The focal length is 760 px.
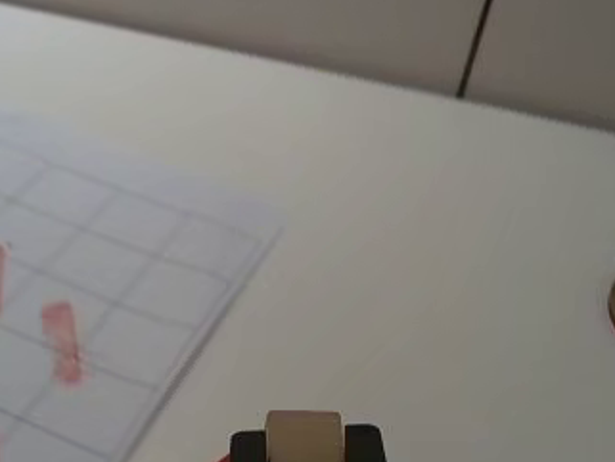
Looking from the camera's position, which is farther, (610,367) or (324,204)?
(324,204)

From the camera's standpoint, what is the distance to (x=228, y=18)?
0.489m

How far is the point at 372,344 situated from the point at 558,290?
10.7 cm

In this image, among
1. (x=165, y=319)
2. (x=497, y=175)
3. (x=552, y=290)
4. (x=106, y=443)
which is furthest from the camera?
(x=497, y=175)

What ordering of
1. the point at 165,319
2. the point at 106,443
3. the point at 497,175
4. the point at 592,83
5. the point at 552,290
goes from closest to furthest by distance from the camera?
the point at 106,443
the point at 165,319
the point at 552,290
the point at 497,175
the point at 592,83

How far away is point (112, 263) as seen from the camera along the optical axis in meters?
0.350

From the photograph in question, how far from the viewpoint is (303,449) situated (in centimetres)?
16.3

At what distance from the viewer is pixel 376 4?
469 millimetres

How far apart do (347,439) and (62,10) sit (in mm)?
426

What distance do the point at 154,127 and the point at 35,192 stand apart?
8.2cm

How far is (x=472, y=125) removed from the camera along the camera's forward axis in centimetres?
47.0

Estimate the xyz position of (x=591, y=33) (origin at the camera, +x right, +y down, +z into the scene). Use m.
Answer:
(0.170, -0.118, 0.459)

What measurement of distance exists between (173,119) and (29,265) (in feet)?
0.438

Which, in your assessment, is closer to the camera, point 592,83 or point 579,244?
point 579,244

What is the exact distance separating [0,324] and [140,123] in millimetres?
156

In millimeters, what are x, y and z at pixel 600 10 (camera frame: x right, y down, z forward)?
(173, -130, 451)

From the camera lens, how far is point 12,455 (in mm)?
273

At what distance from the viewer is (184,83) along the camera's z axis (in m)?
0.464

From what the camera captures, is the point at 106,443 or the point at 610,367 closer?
the point at 106,443

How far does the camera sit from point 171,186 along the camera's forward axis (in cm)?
39.4

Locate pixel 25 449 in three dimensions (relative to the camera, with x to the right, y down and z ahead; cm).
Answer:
(-10.6, 8.2, 27.6)

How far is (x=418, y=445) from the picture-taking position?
0.304 m

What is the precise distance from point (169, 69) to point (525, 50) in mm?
221
